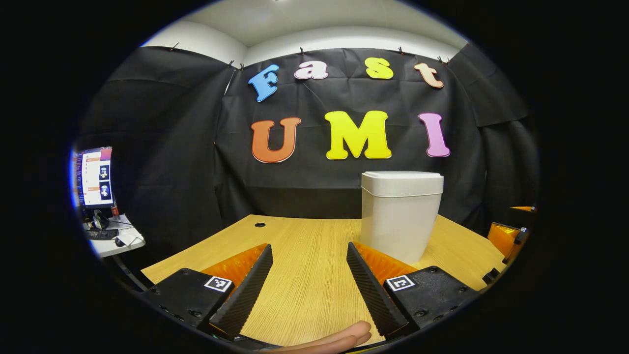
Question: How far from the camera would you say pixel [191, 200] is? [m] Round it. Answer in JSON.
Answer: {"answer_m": 0.68}

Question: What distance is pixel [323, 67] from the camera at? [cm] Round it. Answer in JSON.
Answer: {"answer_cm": 83}

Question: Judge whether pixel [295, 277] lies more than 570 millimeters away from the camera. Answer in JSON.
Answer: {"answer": false}

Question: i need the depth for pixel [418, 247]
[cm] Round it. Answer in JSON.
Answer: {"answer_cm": 30}

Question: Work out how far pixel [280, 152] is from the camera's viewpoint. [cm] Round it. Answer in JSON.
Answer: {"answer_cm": 86}

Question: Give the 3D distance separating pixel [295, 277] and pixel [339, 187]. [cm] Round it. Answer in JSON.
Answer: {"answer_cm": 59}

